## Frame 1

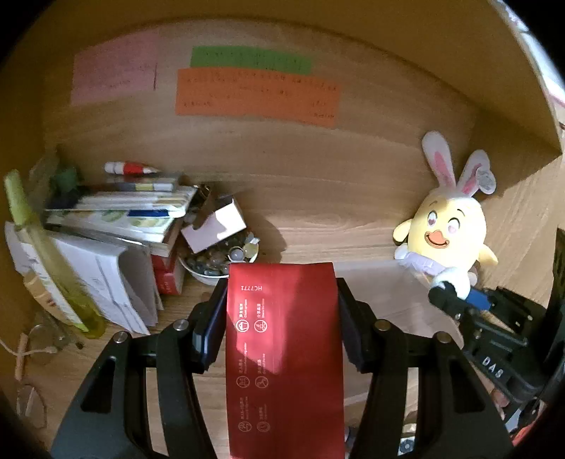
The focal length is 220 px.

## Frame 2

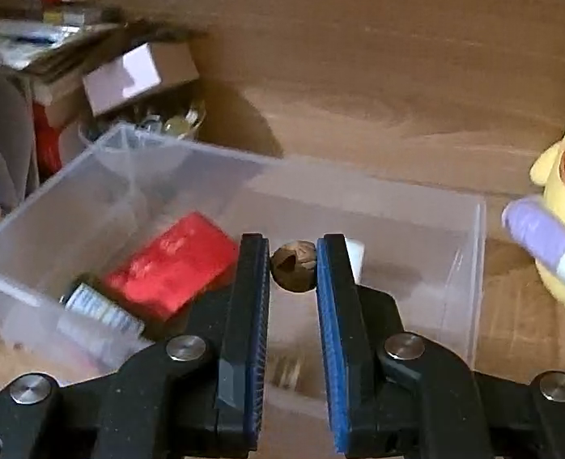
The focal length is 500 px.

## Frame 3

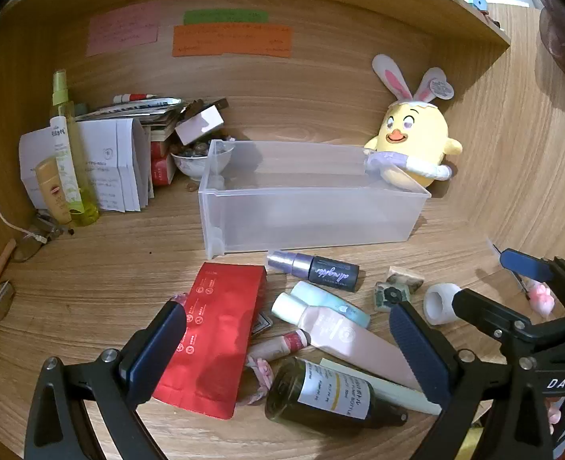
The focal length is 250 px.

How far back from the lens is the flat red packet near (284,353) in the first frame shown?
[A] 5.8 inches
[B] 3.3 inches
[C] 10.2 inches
[B]
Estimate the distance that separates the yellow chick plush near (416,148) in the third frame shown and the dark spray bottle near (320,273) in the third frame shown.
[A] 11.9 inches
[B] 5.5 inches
[A]
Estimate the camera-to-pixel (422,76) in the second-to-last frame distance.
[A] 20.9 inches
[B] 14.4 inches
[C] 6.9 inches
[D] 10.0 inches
[B]
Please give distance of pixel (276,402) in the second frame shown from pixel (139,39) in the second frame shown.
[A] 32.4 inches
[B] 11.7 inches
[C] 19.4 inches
[B]
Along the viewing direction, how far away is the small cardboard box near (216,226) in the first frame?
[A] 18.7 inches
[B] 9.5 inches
[B]
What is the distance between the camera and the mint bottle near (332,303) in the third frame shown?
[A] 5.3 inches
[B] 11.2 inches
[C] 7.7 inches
[C]
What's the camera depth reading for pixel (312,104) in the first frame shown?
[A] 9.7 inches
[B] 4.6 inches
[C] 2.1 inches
[A]
